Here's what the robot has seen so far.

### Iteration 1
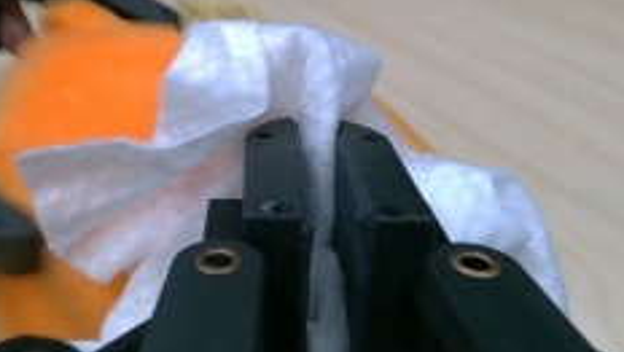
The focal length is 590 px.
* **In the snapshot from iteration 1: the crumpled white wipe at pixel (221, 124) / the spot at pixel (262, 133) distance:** 0.7 centimetres
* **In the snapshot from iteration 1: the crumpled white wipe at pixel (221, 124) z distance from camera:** 9.7 centimetres

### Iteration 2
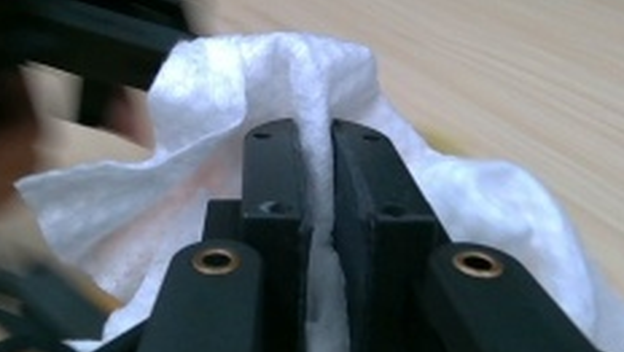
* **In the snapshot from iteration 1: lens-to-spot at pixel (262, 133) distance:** 9.6 centimetres
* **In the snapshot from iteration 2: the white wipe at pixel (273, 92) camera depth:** 10.6 centimetres

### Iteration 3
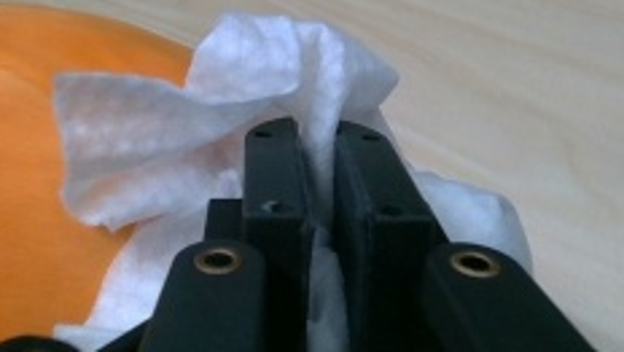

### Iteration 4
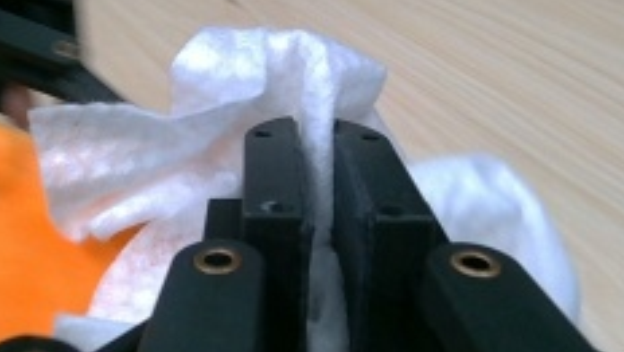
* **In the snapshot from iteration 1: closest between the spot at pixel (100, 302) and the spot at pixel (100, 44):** The spot at pixel (100, 302)
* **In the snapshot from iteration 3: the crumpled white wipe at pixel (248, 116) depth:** 10.5 centimetres
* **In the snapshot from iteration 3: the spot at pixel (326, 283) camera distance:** 9.0 centimetres
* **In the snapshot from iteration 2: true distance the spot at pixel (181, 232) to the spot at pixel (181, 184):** 0.8 centimetres
